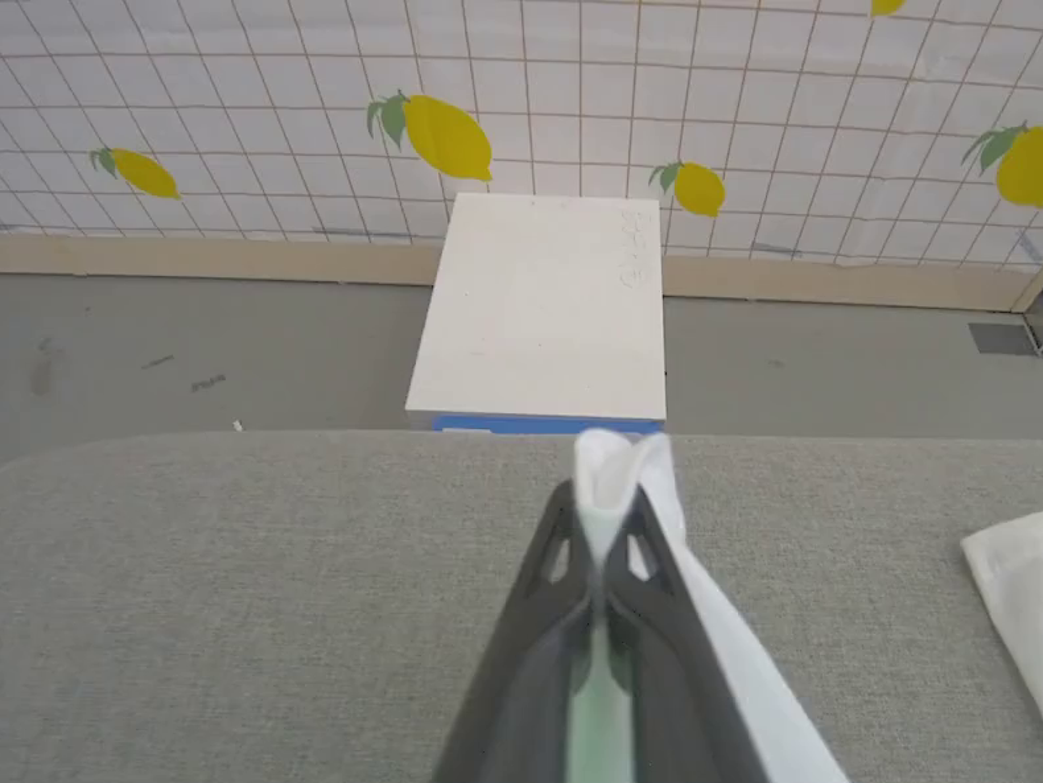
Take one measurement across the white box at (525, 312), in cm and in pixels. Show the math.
Real span ≈ 22.1 cm
Endpoints: (429, 309), (662, 318)
Span in the image = √((662 - 429)² + (318 - 309)²) = 233 px
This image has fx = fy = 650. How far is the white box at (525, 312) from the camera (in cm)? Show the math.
Distance from the camera = focal length × real span / span in the image = 650 × 22.1 / 233 = 61.7 cm
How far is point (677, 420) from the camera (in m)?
0.732
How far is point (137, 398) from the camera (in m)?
0.747
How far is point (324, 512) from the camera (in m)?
0.255
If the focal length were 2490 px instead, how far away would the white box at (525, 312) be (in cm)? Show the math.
Distance from the camera = focal length × real span / span in the image = 2490 × 22.1 / 233 = 236.2 cm
